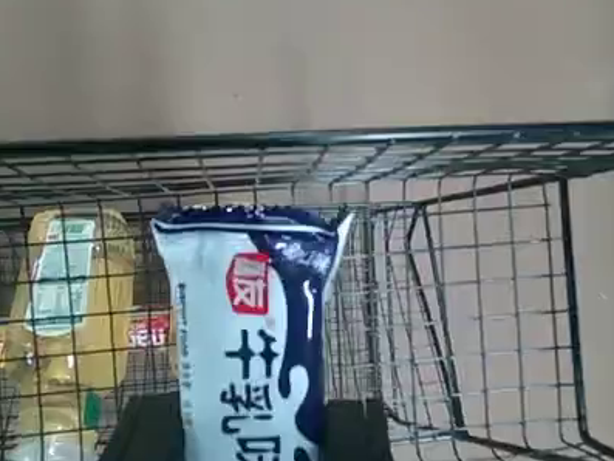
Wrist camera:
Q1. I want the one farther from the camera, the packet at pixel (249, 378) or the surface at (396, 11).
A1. surface at (396, 11)

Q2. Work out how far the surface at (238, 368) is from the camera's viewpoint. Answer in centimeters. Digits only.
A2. 12.2

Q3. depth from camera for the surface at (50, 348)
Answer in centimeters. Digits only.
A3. 30.9

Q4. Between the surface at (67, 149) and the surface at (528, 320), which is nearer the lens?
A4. surface at (67, 149)

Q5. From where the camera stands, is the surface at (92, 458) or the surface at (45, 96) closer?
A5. surface at (92, 458)

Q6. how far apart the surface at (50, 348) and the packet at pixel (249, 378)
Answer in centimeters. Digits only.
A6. 22.6

